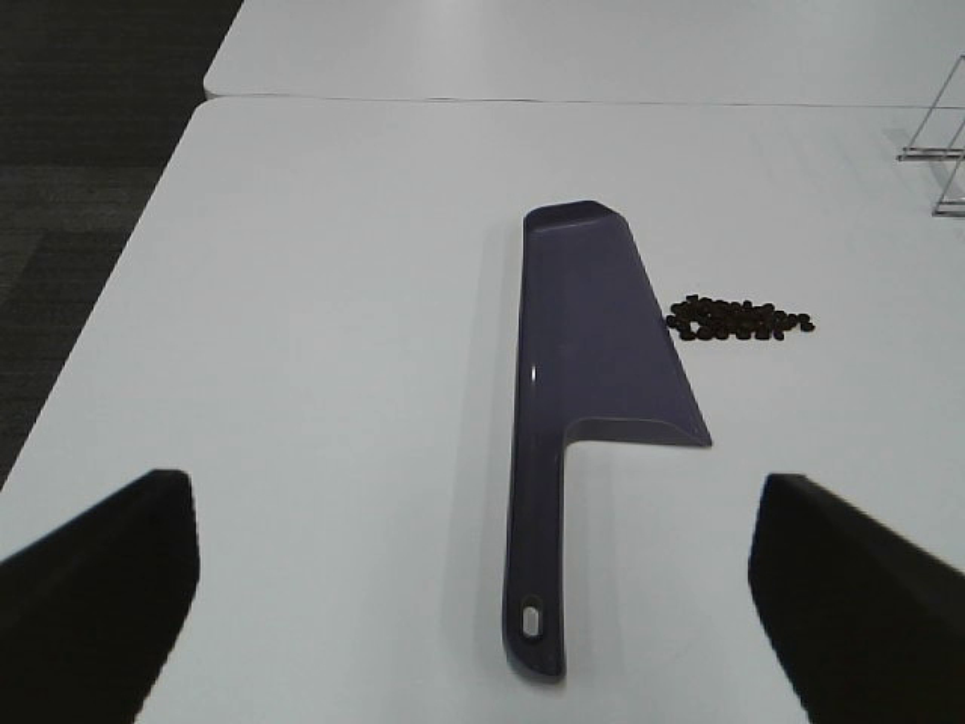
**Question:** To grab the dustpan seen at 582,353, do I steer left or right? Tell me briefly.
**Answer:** right

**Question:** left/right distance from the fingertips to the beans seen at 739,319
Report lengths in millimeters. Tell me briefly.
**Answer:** 181 millimeters to the right, more or less.

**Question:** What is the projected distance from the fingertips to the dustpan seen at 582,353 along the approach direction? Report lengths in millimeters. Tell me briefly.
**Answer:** About 335 millimeters, forward only.

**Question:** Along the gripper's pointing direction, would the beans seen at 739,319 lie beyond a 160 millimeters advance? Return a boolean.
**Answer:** true

